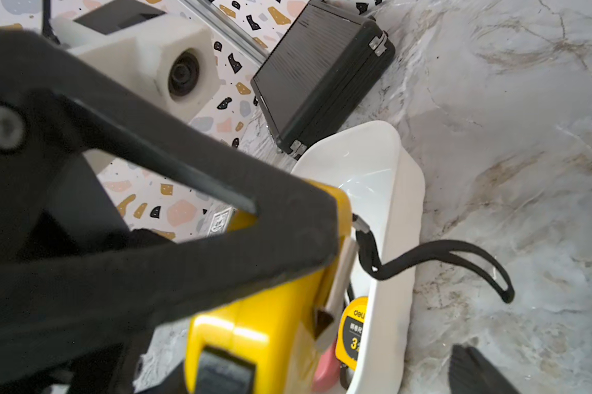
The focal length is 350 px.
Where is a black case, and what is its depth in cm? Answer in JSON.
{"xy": [333, 53], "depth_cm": 47.7}
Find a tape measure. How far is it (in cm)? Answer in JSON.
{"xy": [354, 316], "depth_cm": 29.0}
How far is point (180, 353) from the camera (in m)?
0.54
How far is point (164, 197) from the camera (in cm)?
74.1
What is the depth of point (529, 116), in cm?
29.3
